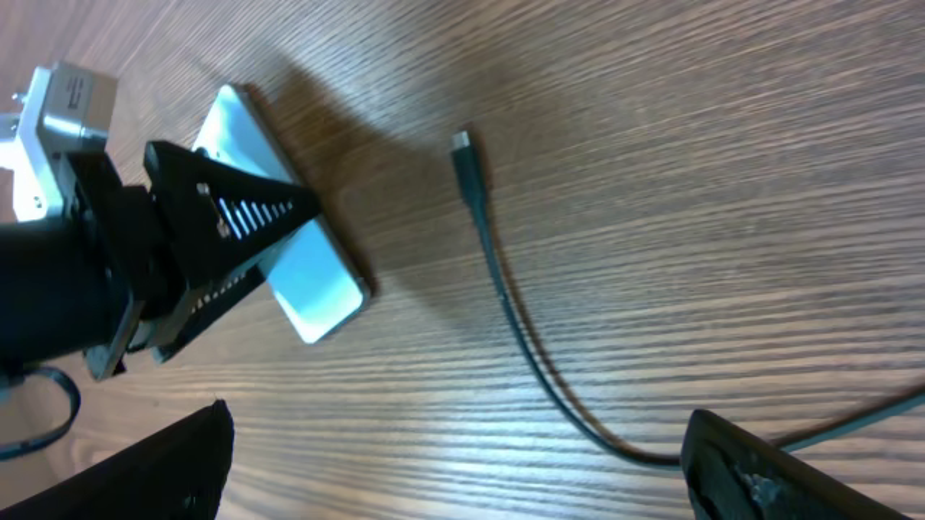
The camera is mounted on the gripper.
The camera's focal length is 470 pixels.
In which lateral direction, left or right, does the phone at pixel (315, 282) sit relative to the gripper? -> Left, as far as I can tell.
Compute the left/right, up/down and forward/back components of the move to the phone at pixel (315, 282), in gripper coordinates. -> You'd move 8.2 cm to the left, 5.1 cm down and 16.4 cm forward.
